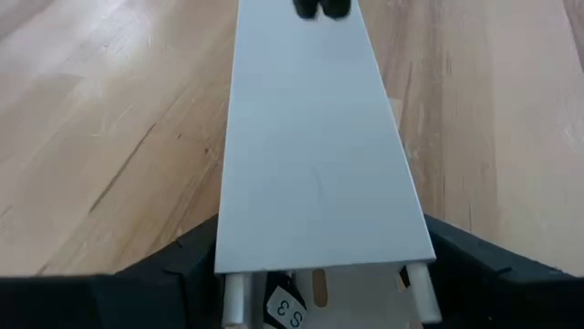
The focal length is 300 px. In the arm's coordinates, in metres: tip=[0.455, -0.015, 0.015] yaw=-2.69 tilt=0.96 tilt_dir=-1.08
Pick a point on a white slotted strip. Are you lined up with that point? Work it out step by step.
White slotted strip: pixel (318, 156)
Going straight down, the gripper lands at: (321, 219)
Gap right in the picture ≈ -0.002 m
Gap up in the picture ≈ 0.005 m
Picture right, in the arm's axes = (cos(yaw), sin(yaw)) = (cos(-2.69), sin(-2.69)) = (-0.900, -0.436)
Picture up, in the arm's axes = (-sin(yaw), cos(yaw)) = (0.436, -0.900)
Move = gap right × picture right + gap up × picture up = -0.002 × (-0.900, -0.436) + 0.005 × (0.436, -0.900) = (0.004, -0.004) m
New position = tip + move = (0.455, -0.015) + (0.004, -0.004) = (0.459, -0.019) m
Distance to move = √(0.004² + (-0.004)²) = 0.006 m
Lined up (within 0.02 m)? 0.006 < 0.02, so yes
